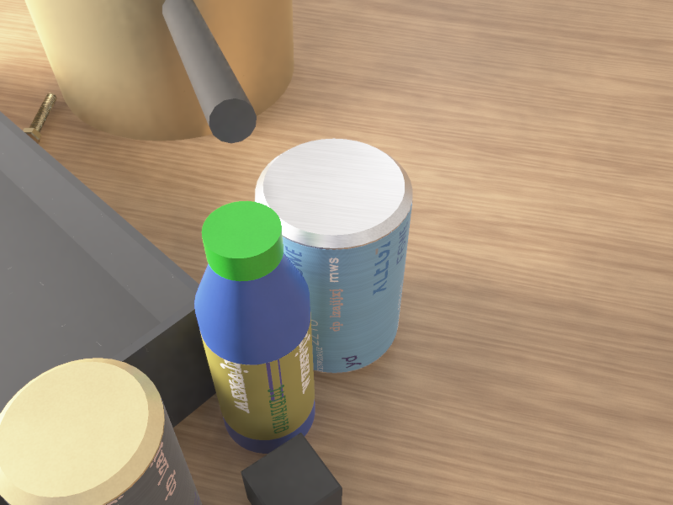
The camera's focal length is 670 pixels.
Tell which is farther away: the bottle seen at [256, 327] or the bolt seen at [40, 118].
The bolt is more distant.

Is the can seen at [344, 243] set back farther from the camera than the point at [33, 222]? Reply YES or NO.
NO

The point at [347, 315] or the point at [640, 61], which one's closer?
The closer one is the point at [347, 315].

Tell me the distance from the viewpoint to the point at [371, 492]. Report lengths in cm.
Depth: 32.8 cm.

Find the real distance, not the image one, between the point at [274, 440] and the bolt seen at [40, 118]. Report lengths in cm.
Around 32.9 cm.

